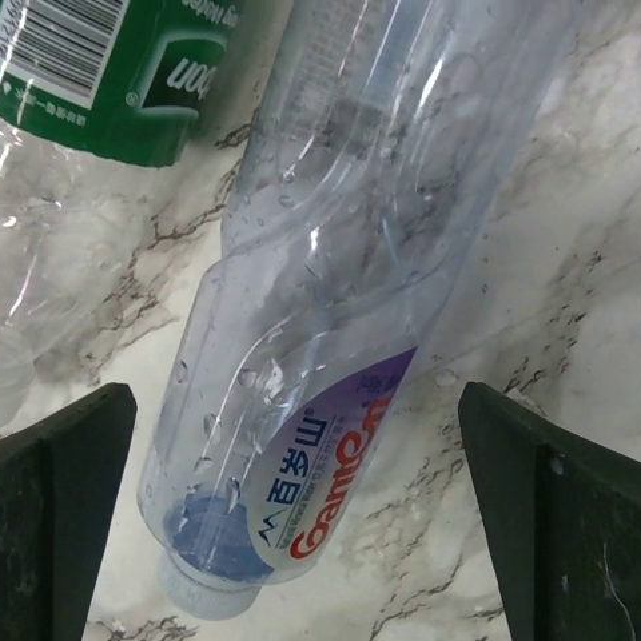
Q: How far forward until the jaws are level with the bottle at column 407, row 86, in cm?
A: Around 6 cm to go.
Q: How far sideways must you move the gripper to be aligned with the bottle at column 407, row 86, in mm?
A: About 31 mm right, I think.
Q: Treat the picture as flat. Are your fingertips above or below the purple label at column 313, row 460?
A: The fingertips appear above the purple label at column 313, row 460 in the picture.
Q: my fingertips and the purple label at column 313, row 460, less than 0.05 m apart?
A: yes
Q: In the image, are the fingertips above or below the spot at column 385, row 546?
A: The fingertips appear above the spot at column 385, row 546 in the image.
